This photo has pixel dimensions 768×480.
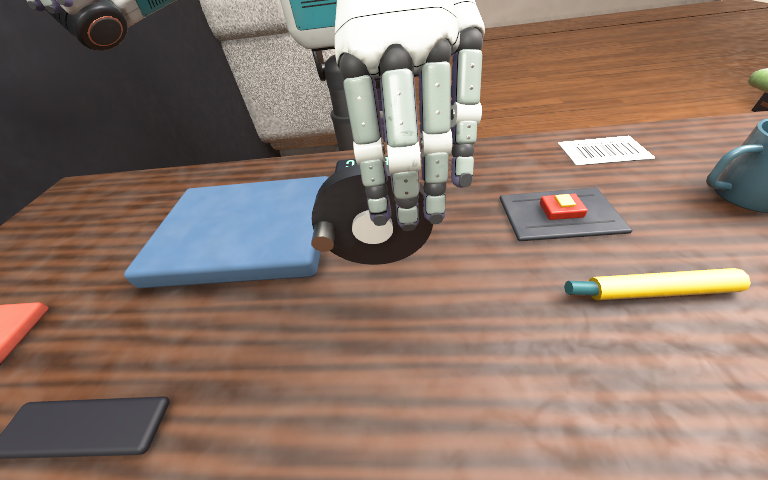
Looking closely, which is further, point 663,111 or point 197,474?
point 663,111

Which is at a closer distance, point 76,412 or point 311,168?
point 76,412

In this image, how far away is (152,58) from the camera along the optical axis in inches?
43.26

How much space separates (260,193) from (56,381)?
0.331 m

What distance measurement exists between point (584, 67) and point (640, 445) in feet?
13.032

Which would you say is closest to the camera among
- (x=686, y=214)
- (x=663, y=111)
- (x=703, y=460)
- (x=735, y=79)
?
(x=703, y=460)

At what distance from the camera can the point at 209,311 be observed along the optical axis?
393mm

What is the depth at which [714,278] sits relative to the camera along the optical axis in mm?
327

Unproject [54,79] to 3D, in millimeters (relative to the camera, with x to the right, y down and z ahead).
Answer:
(-832, -405, 776)

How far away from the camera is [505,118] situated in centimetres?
255.6

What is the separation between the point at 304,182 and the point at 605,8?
20.181 feet

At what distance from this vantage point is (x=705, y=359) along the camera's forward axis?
0.295 metres

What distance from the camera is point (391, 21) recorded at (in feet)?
0.482

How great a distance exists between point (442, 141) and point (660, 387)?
0.314m

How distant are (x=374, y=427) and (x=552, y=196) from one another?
385mm

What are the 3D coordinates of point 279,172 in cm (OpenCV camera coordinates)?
(-21.0, -13.6, 61.8)

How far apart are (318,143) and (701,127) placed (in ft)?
6.143

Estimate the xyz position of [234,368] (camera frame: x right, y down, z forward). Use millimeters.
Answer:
(-164, 141, 336)

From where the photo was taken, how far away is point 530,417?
0.276 metres

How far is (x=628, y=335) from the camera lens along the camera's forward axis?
318 millimetres

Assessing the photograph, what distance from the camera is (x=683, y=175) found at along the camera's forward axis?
48.7 centimetres

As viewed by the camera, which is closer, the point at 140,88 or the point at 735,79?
the point at 140,88

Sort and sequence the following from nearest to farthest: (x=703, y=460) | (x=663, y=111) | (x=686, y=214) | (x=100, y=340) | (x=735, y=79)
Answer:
(x=703, y=460) → (x=100, y=340) → (x=686, y=214) → (x=663, y=111) → (x=735, y=79)
